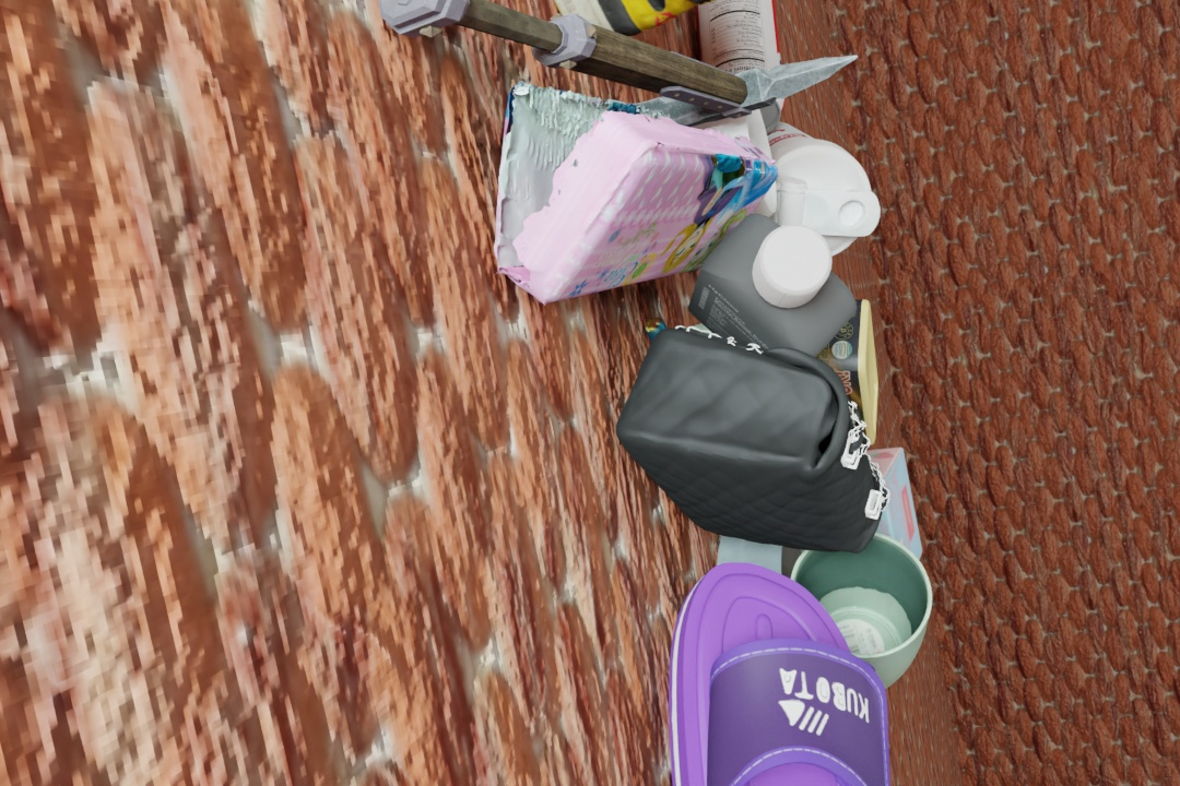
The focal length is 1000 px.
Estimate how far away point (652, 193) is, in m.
0.458
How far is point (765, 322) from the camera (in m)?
0.545
